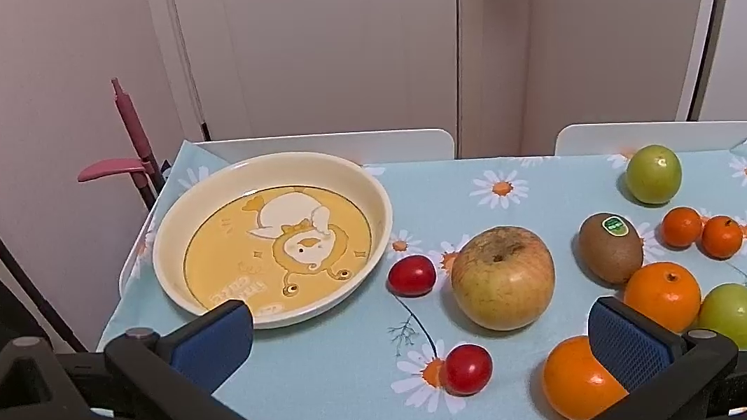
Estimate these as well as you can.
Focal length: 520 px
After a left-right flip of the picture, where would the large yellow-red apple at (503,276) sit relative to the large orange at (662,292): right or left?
Right
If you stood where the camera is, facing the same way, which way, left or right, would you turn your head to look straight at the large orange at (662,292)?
Right
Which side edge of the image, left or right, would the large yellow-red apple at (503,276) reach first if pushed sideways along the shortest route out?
Right
